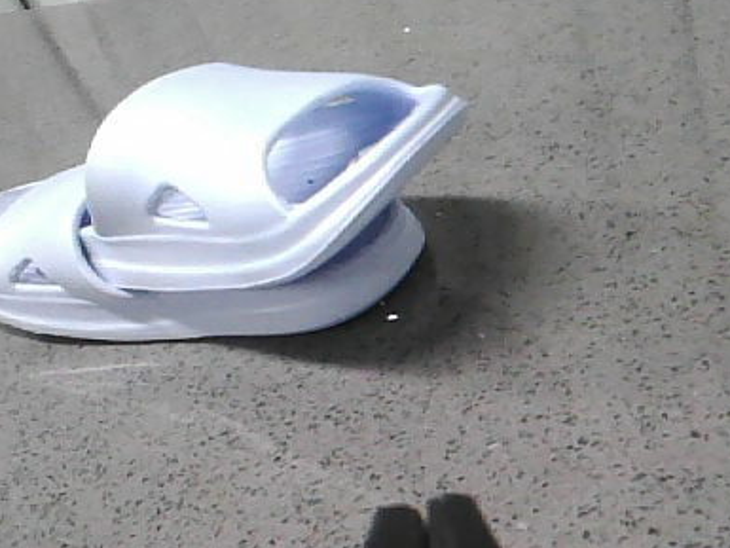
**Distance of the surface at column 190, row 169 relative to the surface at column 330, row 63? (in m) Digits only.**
0.287

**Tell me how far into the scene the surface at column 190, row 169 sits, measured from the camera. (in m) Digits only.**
0.304

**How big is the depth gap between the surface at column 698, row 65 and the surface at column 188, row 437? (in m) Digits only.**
0.072

